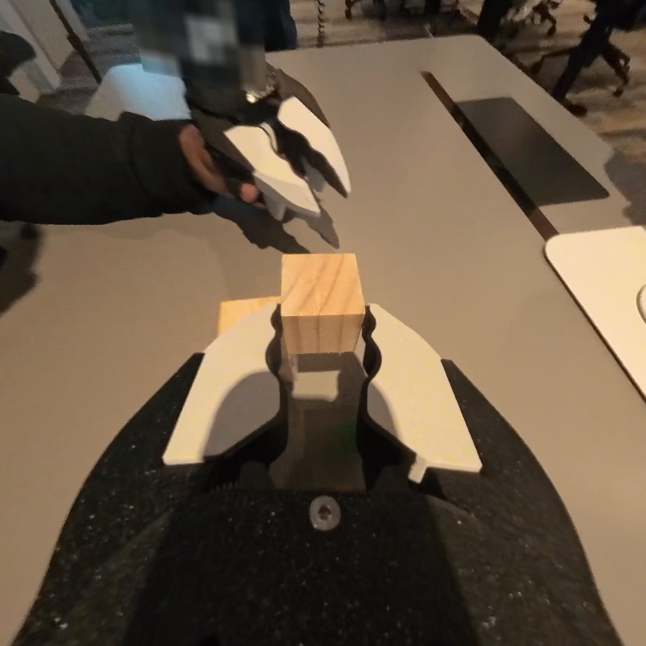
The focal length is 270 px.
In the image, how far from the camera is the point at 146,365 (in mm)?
233

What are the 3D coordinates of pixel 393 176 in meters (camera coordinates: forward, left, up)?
(0.352, -0.092, 0.190)

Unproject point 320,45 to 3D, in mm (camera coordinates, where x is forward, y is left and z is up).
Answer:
(2530, 24, 2590)

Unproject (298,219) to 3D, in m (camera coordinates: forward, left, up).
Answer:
(0.316, 0.029, 0.120)

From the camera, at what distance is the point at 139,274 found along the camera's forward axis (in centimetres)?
28.1

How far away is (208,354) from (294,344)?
0.198 ft

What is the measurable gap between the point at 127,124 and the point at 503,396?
43.0cm

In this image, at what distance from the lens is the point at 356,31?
2.723 metres

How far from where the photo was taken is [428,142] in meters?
0.387

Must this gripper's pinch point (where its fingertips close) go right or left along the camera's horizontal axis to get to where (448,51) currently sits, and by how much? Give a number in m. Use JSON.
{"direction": "right", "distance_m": 0.250}

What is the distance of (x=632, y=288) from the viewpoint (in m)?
0.256

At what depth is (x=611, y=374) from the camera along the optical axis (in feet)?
0.725

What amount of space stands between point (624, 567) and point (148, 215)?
19.68 inches

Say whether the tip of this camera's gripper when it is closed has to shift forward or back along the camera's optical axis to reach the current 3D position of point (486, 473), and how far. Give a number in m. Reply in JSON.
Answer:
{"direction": "back", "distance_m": 0.084}

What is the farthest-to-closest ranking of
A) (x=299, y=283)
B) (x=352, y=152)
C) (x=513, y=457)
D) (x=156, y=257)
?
(x=352, y=152) → (x=156, y=257) → (x=299, y=283) → (x=513, y=457)

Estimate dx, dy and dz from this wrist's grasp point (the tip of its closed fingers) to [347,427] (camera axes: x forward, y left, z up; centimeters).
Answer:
(6.3, -1.9, -9.0)

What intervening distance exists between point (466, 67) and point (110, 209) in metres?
0.643

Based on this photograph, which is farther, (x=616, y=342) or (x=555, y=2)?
(x=555, y=2)

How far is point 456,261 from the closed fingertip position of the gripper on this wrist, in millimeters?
203

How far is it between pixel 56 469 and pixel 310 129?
31.7 centimetres

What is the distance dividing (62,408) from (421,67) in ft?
2.400

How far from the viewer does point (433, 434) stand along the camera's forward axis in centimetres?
6.6

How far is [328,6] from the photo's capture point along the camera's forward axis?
3135mm

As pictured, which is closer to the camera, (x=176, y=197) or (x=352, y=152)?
(x=176, y=197)

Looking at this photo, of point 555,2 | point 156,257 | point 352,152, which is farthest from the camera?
point 555,2

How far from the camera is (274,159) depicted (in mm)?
206

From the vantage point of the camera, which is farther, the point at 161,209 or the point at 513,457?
the point at 161,209
